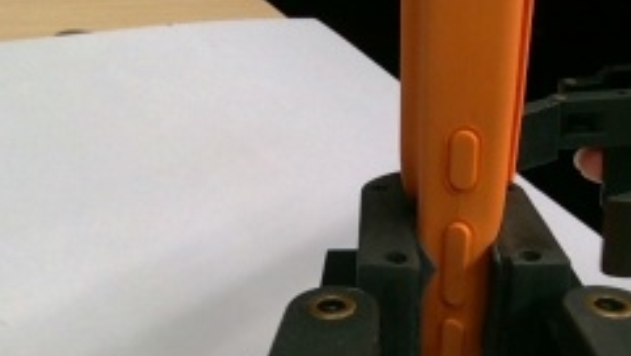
(1) Guess how far the orange phone case near (462,66) is from the lens.
Solution: 6.2 centimetres from the camera.
(2) Depth estimate for the spot at (496,153), please.
Solution: Close to 6.4 centimetres.
(3) distance from camera to the spot at (621,74)?
Solution: Estimated at 21.8 centimetres.
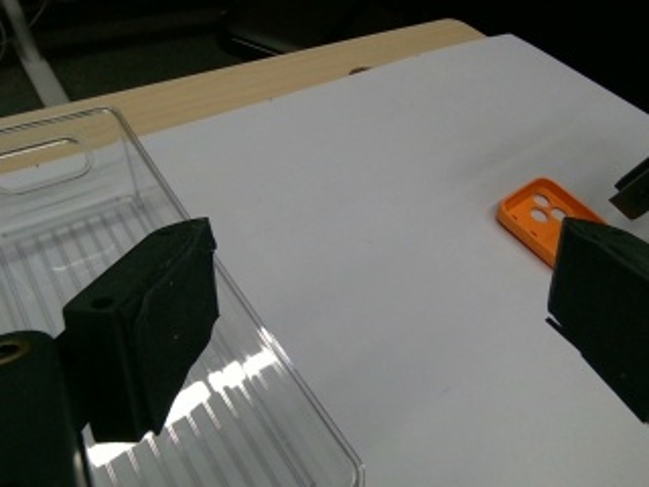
(4) Guess how far the spot at (307,398) is from the lens.
Solution: 17.5 centimetres from the camera.
(5) Depth estimate for the spot at (151,45), please.
Solution: Close to 164.0 centimetres.
(6) distance from camera to the spot at (449,429)?
Solution: Estimated at 24.3 centimetres.
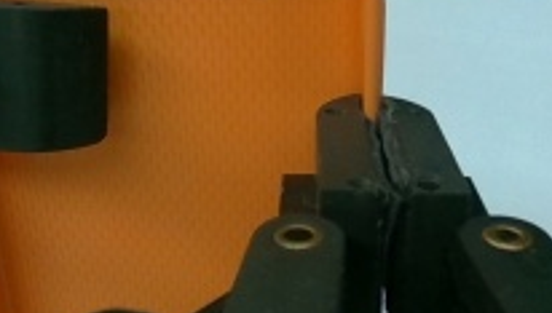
(7) Guess how far the case near (196,97) is from the lens.
Solution: 10.3 centimetres from the camera.
(8) Depth estimate for the spot at (470,231), please.
Solution: Close to 7.1 centimetres.
(9) distance from camera to the spot at (494,137)?
Solution: Estimated at 28.4 centimetres.
